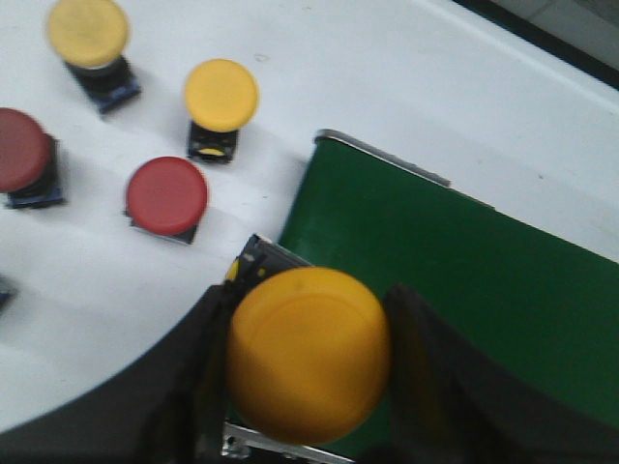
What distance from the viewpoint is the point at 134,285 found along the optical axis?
0.287 meters

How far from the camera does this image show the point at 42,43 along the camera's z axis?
29.6cm

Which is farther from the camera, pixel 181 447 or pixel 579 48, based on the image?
pixel 579 48

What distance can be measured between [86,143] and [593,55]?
0.399 metres

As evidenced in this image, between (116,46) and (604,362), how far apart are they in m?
0.319

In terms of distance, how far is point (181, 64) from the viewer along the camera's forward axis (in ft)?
1.038

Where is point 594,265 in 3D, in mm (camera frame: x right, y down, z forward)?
(171, 33, 289)

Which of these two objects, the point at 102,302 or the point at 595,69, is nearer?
the point at 102,302

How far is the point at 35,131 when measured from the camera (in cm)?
21.6

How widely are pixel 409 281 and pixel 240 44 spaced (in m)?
0.198

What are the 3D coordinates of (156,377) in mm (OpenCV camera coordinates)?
(-25, 27, 77)

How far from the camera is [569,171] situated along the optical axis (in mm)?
384

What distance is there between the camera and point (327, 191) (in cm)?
25.4

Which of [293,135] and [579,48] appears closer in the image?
[293,135]

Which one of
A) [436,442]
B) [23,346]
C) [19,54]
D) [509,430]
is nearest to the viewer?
[509,430]

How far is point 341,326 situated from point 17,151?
18.1 centimetres

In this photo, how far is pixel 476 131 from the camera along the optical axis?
36.7 centimetres

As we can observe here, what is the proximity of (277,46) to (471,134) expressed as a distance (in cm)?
16.1

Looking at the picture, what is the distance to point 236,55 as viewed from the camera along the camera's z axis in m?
0.327

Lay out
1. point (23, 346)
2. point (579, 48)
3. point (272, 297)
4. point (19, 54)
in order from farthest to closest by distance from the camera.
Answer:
point (579, 48), point (19, 54), point (23, 346), point (272, 297)

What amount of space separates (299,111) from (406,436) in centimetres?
26.0

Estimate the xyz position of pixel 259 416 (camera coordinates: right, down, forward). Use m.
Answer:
(-0.011, 0.046, 0.106)

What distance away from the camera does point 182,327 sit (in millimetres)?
99
